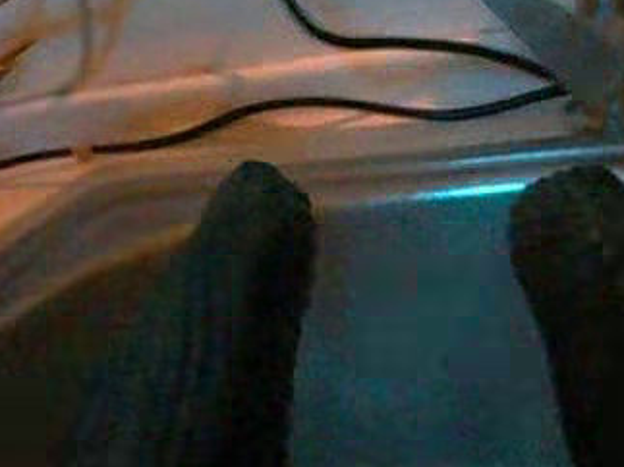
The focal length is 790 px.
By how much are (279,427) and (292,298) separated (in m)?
0.016

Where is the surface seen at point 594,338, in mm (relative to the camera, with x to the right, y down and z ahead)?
(28, 10, 75)

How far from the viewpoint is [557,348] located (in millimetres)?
82

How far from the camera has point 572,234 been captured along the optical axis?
8.6cm

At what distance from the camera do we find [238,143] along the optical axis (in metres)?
0.431

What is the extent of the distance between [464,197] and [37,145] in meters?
0.286

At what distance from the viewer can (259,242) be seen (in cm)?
8.4

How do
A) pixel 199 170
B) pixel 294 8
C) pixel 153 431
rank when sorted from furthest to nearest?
pixel 199 170
pixel 294 8
pixel 153 431

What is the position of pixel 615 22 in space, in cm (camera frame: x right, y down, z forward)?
(12.4, -8.6, 30.2)

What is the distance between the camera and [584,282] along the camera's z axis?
0.262 feet

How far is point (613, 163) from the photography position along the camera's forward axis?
1.014 ft

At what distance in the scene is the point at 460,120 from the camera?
0.383 meters

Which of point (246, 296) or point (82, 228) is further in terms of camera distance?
point (82, 228)

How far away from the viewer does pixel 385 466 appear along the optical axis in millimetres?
380

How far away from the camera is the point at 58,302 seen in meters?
0.331

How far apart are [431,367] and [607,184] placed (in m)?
0.271

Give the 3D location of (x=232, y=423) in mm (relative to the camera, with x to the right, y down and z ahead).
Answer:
(-6, 15, 65)

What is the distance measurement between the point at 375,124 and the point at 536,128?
0.087 meters

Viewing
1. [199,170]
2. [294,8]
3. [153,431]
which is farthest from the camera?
[199,170]

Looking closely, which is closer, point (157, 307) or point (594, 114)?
point (157, 307)

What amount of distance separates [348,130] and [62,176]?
169mm

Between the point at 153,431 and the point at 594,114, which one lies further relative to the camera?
the point at 594,114
